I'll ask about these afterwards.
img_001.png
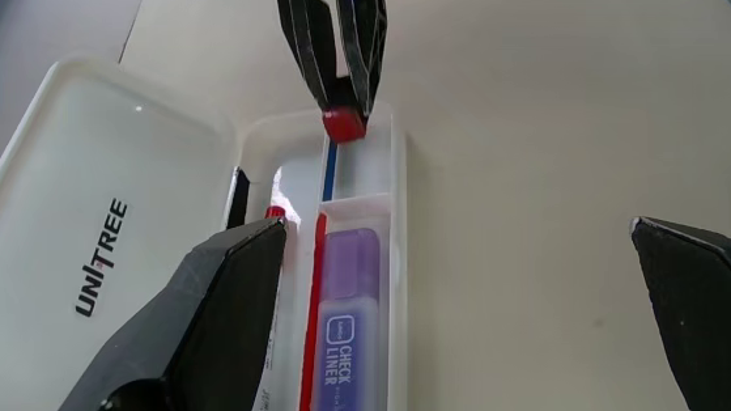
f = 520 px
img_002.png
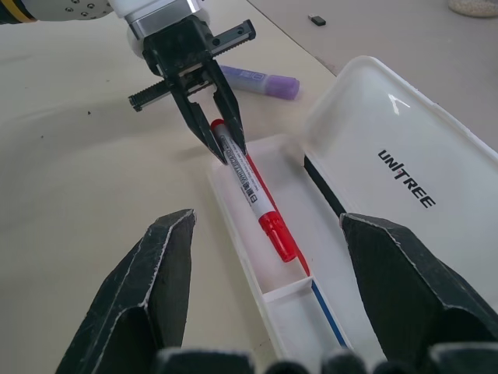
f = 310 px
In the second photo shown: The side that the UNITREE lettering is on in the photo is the right.
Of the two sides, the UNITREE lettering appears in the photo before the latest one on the left.
